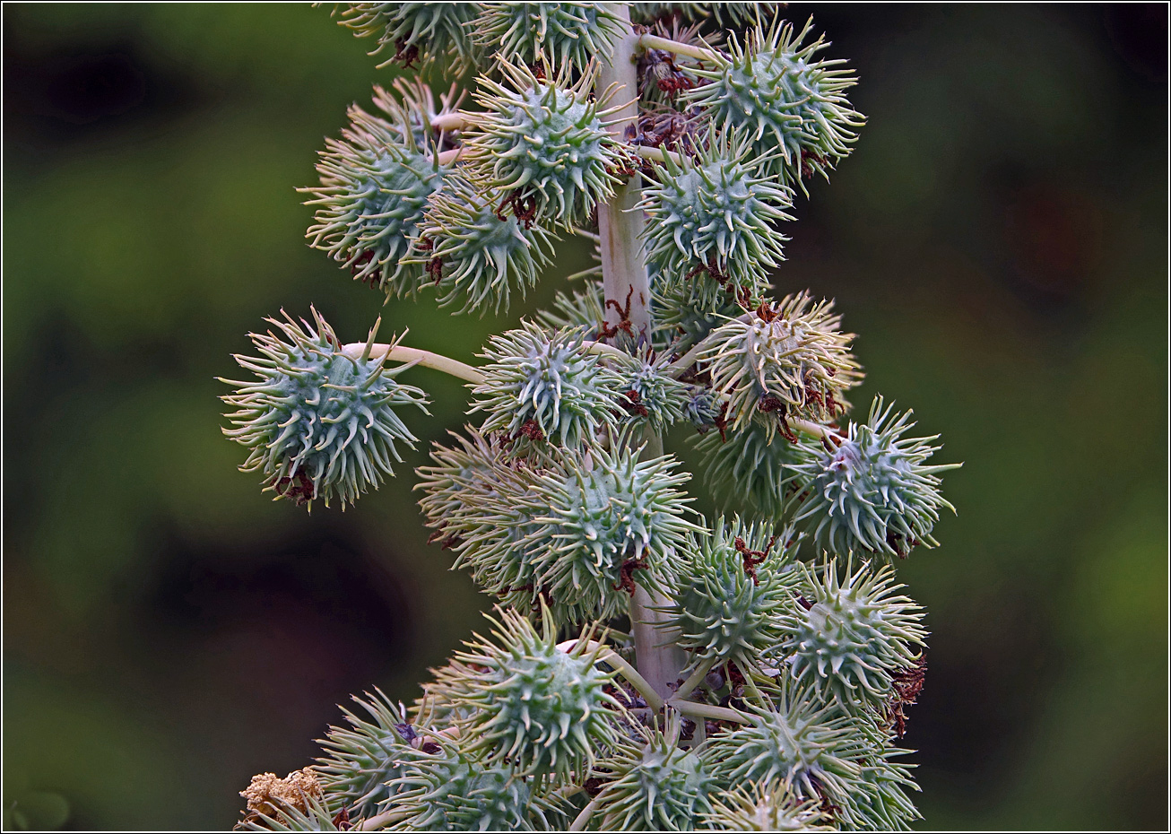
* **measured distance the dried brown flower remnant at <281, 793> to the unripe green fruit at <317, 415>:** 0.064 metres.
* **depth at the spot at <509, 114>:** 0.252 metres.
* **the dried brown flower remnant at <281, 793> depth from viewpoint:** 0.271 metres.
